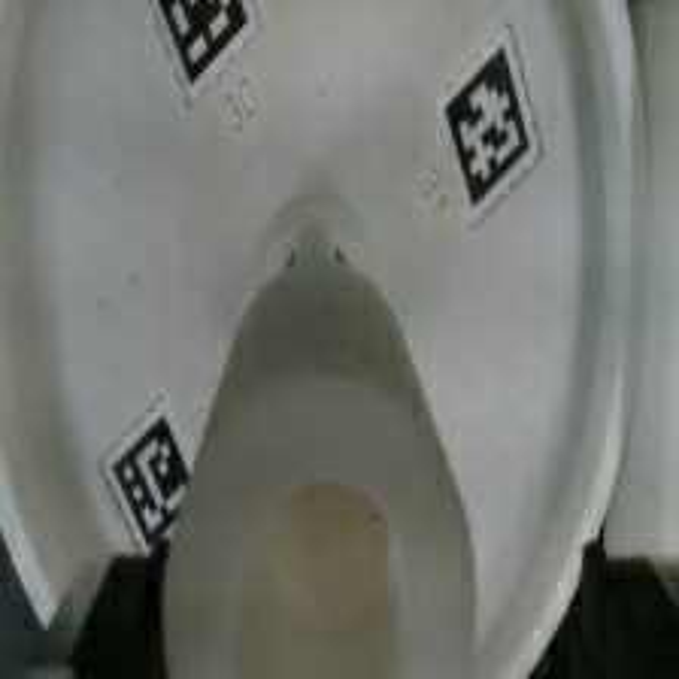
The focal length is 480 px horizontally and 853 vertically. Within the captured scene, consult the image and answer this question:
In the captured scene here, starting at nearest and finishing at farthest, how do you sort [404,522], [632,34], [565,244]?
[404,522] < [632,34] < [565,244]

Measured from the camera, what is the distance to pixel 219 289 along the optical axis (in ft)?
0.490

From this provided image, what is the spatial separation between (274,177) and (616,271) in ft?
0.351

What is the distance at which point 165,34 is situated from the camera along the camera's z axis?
137 mm

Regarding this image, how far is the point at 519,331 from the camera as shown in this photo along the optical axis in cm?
15.9

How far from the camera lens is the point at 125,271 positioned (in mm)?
146

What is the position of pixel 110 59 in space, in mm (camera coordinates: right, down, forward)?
(-66, -44, 136)

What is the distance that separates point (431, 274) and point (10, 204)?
12.6cm

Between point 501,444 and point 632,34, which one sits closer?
point 632,34

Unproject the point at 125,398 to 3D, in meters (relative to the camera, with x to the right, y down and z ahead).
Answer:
(-0.069, 0.012, 0.153)

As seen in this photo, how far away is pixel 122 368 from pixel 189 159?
43mm

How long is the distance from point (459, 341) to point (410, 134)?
41 millimetres

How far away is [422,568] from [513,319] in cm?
10.6

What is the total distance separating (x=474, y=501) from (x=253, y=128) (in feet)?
0.335

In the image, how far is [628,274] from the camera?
0.481ft

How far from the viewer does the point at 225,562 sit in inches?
2.42

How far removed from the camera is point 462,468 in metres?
0.165

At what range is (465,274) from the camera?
154 millimetres

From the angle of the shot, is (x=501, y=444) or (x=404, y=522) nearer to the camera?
(x=404, y=522)

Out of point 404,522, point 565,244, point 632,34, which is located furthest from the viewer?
point 565,244

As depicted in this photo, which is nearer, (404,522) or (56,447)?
(404,522)

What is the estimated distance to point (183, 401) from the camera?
15.4cm

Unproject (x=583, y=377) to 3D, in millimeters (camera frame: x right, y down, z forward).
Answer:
(80, 8, 161)
